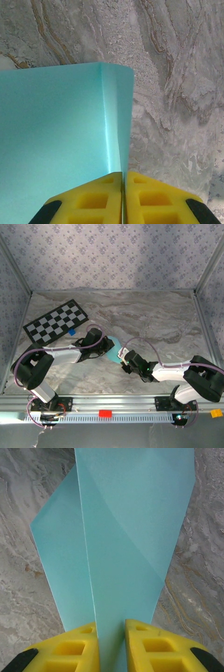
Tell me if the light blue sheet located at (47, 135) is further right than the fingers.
No.
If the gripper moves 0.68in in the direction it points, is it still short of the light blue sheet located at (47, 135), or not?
Yes.
